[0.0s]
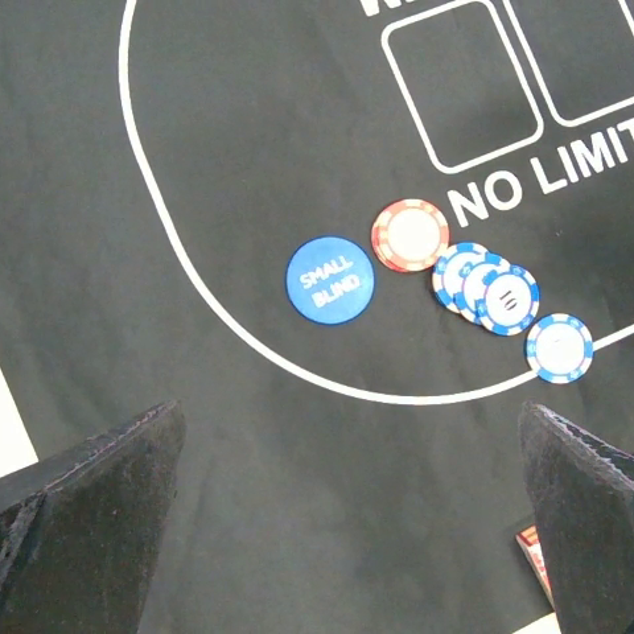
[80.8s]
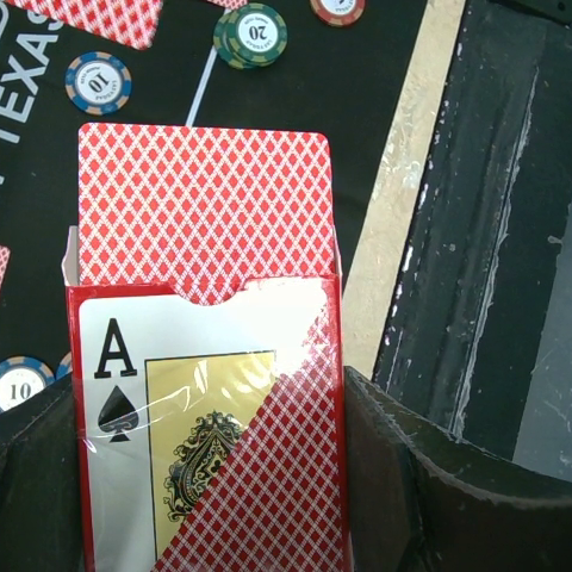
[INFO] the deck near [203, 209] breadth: 4.3 cm
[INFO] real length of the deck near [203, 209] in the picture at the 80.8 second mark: 6.1 cm
